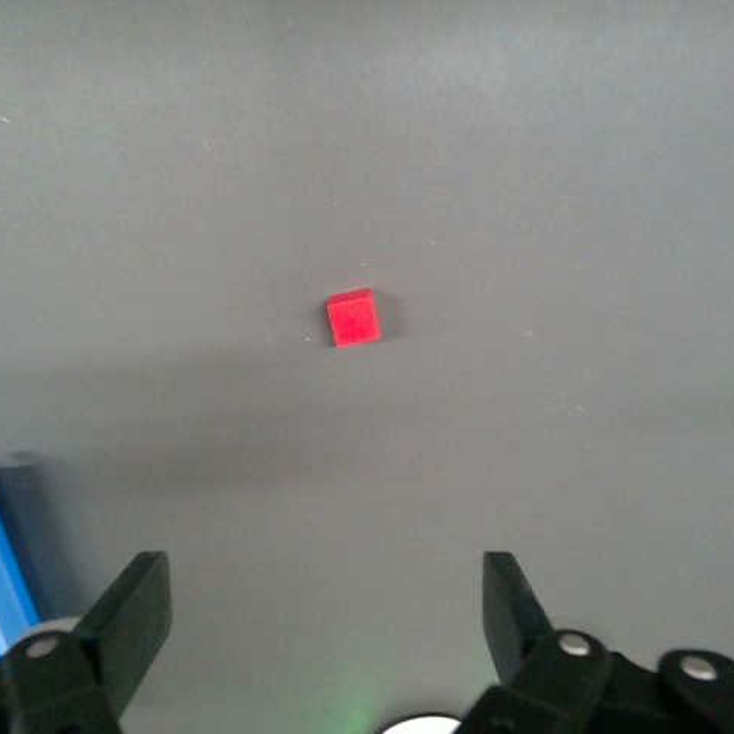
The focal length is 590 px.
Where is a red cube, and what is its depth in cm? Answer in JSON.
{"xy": [354, 317], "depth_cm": 47.1}
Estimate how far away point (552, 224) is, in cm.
47.6
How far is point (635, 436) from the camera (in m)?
0.530
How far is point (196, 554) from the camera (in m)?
0.568
